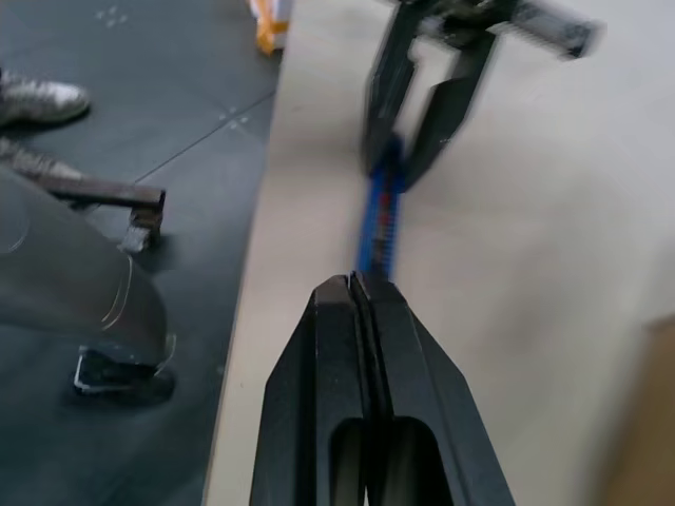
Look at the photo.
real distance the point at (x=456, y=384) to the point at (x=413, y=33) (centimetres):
14.8
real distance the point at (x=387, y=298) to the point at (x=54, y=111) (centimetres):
100.4
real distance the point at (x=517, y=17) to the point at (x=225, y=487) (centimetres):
19.4
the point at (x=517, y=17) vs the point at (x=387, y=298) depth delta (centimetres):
7.9
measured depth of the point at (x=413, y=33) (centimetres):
16.5
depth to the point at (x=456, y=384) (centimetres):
6.4
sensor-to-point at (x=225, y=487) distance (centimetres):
13.1
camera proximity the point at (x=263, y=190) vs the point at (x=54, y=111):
point at (x=263, y=190)
